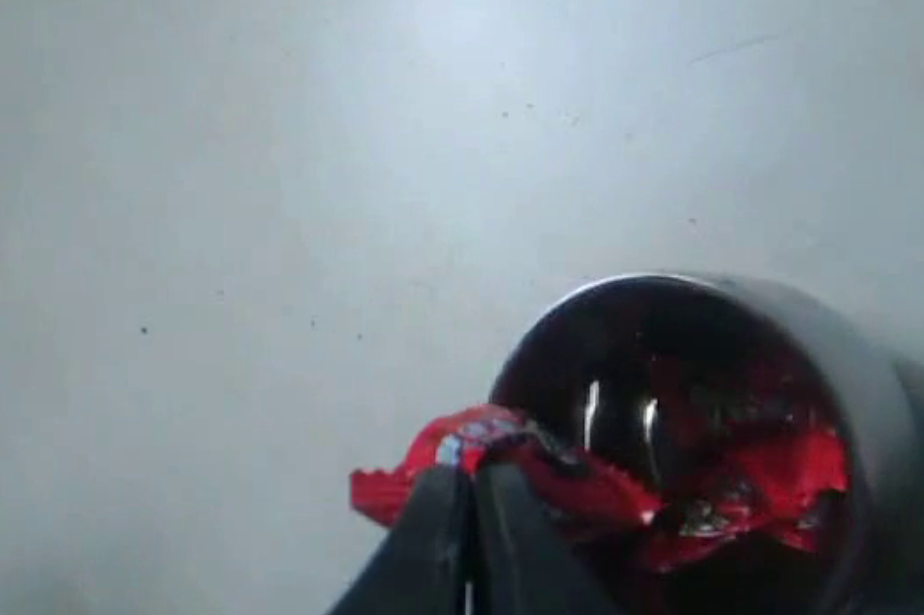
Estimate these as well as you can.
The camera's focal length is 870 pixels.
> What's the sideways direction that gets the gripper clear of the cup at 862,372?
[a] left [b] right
[a] left
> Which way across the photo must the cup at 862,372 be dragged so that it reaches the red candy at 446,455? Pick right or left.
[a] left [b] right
[a] left
